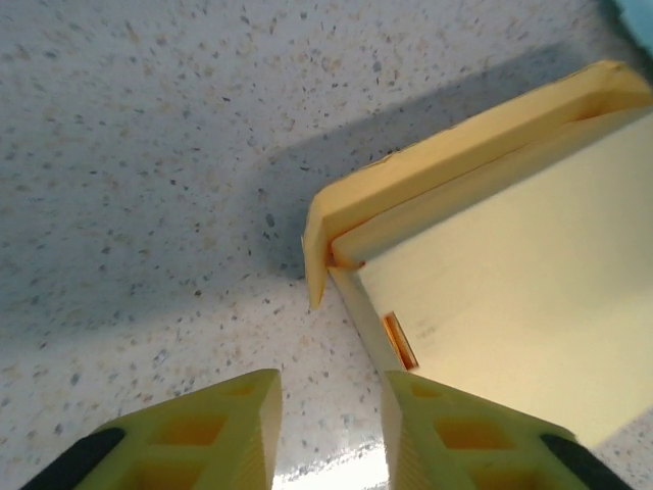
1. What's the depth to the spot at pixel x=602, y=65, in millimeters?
Relative to the camera, the spot at pixel x=602, y=65 sits at a depth of 164 millimeters.
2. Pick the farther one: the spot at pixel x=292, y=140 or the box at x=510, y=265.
When the spot at pixel x=292, y=140 and the box at x=510, y=265 are compared by camera distance, the farther is the spot at pixel x=292, y=140.
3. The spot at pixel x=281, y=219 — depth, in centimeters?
The distance between the lens and the spot at pixel x=281, y=219 is 16.7 centimeters.
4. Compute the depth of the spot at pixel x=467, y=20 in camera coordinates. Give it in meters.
The camera sees the spot at pixel x=467, y=20 at a depth of 0.190 meters.
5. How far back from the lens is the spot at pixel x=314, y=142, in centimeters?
Along the camera's viewing axis, the spot at pixel x=314, y=142 is 17.2 centimeters out.
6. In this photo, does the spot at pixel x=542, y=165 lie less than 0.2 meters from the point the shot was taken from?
yep
